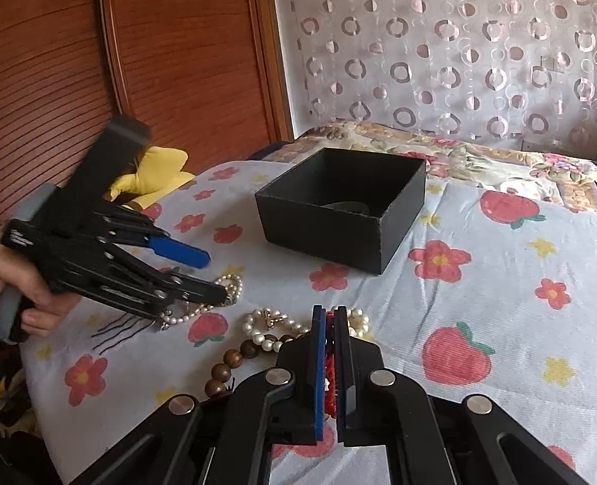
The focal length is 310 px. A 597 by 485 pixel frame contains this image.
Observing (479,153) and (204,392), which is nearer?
(204,392)

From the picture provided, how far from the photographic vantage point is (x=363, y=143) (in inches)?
48.64

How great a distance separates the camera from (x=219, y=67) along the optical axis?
41.18 inches

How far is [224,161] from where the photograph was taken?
47.19 inches

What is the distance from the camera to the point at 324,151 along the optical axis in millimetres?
356

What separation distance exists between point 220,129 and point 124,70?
480 mm

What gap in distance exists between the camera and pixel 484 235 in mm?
264

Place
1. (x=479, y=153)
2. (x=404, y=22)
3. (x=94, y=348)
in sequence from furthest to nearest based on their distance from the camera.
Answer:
(x=404, y=22) > (x=479, y=153) > (x=94, y=348)

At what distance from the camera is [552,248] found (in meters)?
0.23

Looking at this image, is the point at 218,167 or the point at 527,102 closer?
the point at 218,167

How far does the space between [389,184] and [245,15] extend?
121.5 cm

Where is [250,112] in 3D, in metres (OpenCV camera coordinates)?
(-0.219, -0.564, 1.256)

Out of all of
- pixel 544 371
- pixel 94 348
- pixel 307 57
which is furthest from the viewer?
pixel 307 57

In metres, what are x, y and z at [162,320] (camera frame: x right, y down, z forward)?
(-0.120, 0.068, 0.247)

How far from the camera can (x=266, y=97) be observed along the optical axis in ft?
4.31

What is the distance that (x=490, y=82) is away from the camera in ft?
4.78

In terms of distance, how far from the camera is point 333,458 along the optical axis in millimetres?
138

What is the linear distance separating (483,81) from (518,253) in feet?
6.11

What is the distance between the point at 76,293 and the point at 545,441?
0.29 metres

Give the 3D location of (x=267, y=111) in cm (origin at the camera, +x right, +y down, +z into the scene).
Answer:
(-15.2, -60.7, 135.1)

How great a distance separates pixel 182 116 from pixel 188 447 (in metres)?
1.10

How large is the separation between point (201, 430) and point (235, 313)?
0.18 metres

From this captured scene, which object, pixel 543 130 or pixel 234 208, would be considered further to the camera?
pixel 543 130
